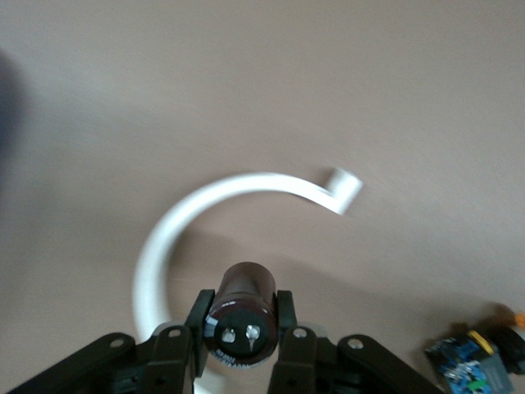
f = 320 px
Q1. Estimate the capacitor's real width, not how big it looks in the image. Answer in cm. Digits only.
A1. 2.7

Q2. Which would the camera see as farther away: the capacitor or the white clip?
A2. white clip

